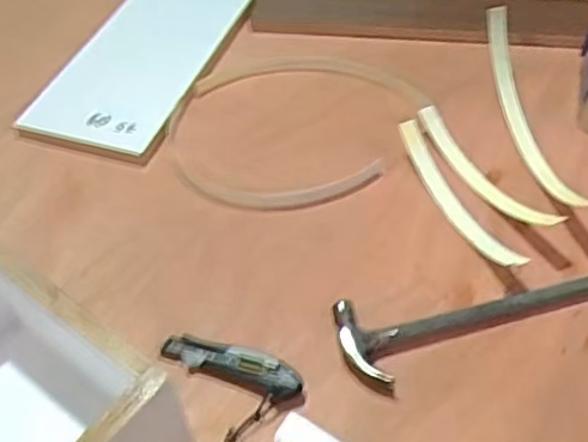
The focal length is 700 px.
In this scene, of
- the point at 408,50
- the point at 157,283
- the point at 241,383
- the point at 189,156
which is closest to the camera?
the point at 241,383

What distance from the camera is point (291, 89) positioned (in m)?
0.954

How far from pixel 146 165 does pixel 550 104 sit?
537 mm

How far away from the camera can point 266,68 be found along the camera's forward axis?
0.987 m

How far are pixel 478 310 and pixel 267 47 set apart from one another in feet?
1.645

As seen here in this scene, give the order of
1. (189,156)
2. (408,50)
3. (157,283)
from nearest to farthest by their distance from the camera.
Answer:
(157,283), (189,156), (408,50)

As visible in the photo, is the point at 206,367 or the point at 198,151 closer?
the point at 206,367

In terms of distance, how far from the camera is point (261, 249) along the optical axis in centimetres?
80.9

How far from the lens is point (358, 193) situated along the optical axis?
0.853m

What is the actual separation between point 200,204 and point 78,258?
15.3 centimetres

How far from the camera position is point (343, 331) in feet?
2.357

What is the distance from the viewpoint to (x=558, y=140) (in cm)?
89.5

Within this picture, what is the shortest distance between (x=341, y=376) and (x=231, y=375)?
109 millimetres

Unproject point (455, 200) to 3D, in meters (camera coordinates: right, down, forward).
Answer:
(0.193, -0.024, 0.839)

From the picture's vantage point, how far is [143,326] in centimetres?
75.7

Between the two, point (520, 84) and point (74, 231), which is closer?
point (74, 231)

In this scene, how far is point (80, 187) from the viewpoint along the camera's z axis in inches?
33.36

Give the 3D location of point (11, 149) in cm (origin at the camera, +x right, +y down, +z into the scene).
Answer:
(-34.9, -8.9, 87.1)

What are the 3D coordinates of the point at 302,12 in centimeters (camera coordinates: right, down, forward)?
(1.3, -31.7, 106.1)

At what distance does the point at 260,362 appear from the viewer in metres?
0.698

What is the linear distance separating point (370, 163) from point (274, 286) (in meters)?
0.205

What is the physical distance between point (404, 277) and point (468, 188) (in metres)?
0.151

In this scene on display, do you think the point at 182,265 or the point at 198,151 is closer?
the point at 182,265
